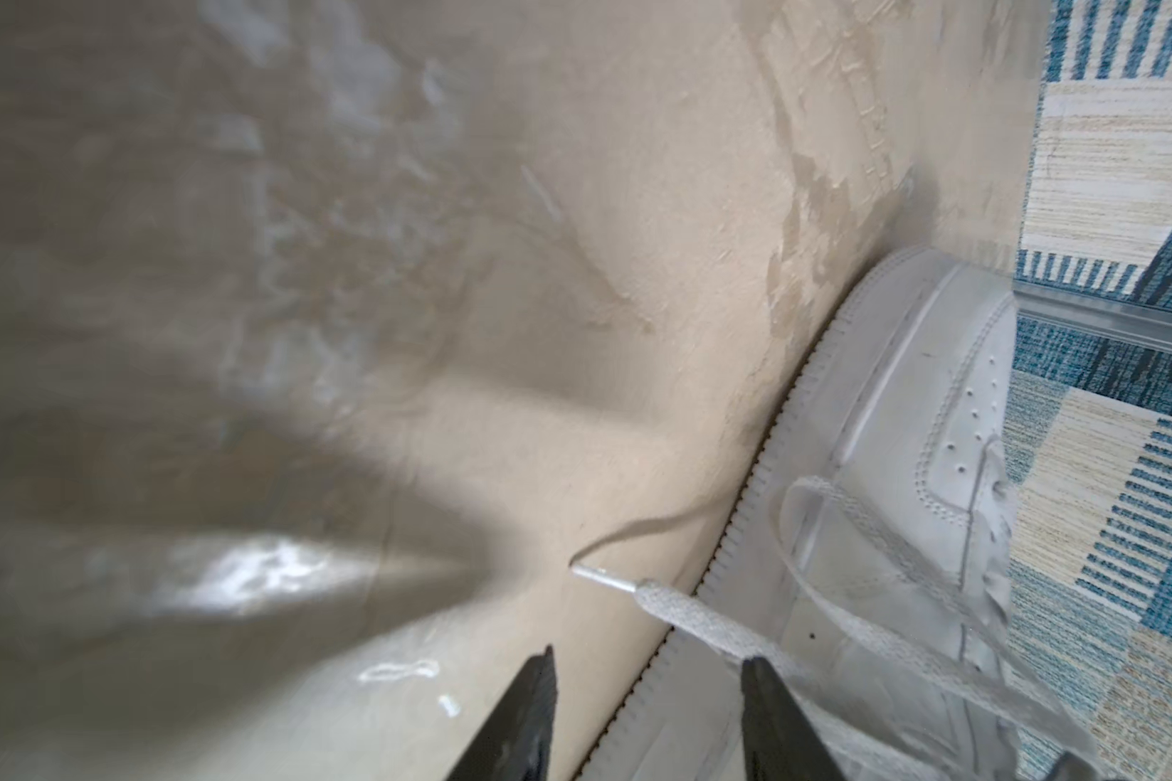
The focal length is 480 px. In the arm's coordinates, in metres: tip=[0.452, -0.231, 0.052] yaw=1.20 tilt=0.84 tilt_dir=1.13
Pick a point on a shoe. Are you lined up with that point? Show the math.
Shoe: at (857, 567)
Where the gripper would land if lowered straight down: (539, 592)
Gap right in the picture ≈ 0.083 m
Gap up in the picture ≈ -0.023 m, after correcting for the viewing angle (in raw pixels, the point is above the landing spot)
Picture right, in the arm's axes = (cos(yaw), sin(yaw)) = (cos(1.20), sin(1.20)) = (0.362, 0.932)
Picture up, in the arm's axes = (-sin(yaw), cos(yaw)) = (-0.932, 0.362)
Move = gap right × picture right + gap up × picture up = 0.083 × (0.362, 0.932) + (-0.023) × (-0.932, 0.362) = (0.051, 0.069) m
Target = tip + move = (0.452, -0.231) + (0.051, 0.069) = (0.503, -0.162) m
Distance to move = √(0.051² + 0.069²) = 0.086 m
Lined up (within 0.02 m)? 0.086 ≥ 0.02, so no
